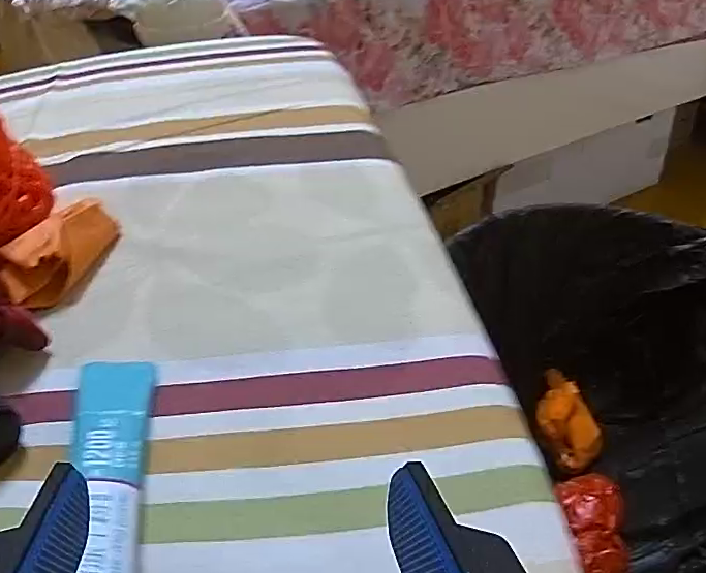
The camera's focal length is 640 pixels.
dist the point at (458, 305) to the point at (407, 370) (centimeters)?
3.7 centimeters

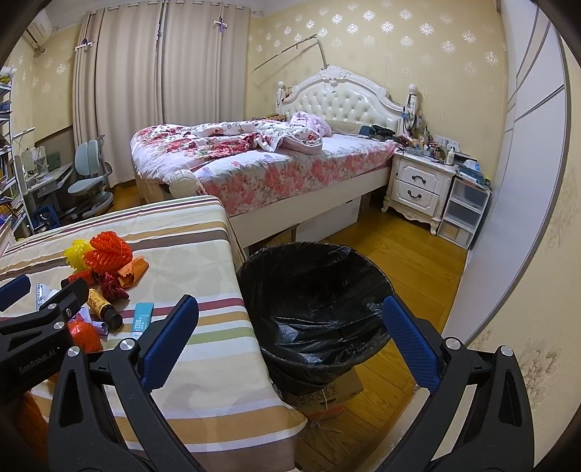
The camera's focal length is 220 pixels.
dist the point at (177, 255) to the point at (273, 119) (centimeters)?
267.4 centimeters

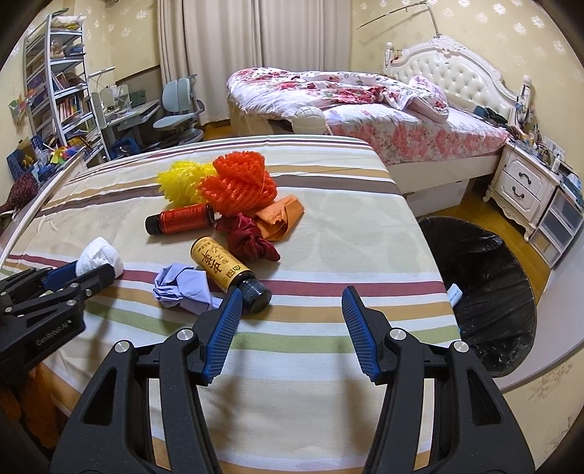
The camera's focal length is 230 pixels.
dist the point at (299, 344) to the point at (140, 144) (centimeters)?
292.6 centimeters

